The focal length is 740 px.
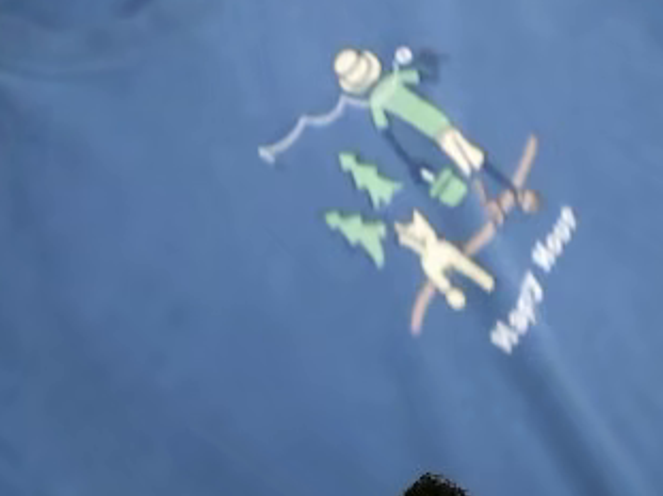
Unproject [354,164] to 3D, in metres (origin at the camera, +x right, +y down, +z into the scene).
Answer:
(0.009, -0.034, 0.296)

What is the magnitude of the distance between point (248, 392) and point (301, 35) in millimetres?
149

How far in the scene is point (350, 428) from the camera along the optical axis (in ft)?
0.870

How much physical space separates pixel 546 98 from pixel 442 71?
0.049 metres

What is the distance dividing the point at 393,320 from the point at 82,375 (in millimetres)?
113

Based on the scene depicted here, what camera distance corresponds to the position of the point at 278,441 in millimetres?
257

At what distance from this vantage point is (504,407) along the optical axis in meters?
0.280

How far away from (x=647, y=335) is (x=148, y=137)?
0.698ft

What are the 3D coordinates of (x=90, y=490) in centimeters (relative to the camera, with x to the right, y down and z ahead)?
(-7.7, 7.8, 23.6)

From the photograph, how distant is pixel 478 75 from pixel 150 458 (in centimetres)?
20.6

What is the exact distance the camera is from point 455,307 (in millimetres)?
287

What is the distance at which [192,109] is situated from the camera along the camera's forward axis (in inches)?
11.24

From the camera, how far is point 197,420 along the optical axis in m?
0.252

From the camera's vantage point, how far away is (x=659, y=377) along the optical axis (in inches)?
11.61

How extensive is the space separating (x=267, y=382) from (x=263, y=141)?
3.69 inches

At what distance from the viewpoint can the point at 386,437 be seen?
267mm

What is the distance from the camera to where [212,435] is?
25.2cm

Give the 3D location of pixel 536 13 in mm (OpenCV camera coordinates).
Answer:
(94, -107, 338)
